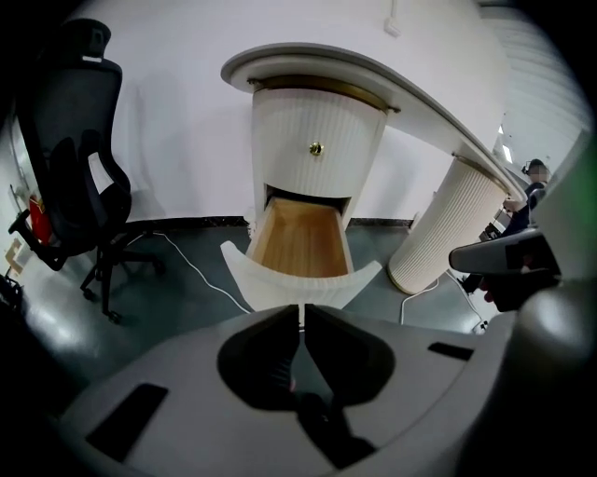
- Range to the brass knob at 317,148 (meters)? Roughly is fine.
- 0.24 meters.
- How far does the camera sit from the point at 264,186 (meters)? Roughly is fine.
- 0.37 meters.
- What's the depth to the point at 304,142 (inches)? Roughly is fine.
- 10 inches.
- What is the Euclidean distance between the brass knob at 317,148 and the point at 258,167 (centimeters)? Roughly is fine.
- 18 centimeters.
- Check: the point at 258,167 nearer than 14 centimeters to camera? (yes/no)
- No.
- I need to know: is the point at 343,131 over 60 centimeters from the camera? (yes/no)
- No.
